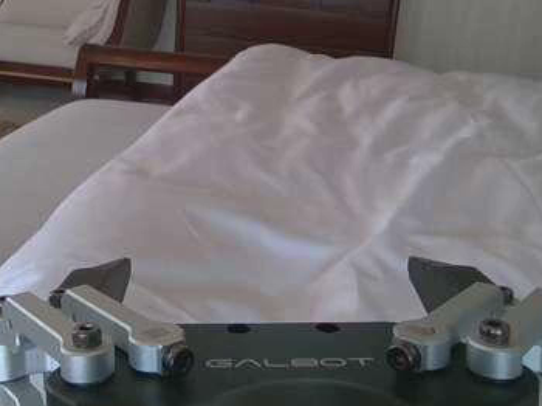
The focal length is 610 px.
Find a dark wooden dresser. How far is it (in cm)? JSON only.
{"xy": [333, 10], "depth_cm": 312.1}
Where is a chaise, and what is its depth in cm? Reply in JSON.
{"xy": [41, 22], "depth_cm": 366.1}
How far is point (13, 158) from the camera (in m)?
1.211
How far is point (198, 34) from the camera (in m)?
3.245
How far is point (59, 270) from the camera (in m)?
0.386
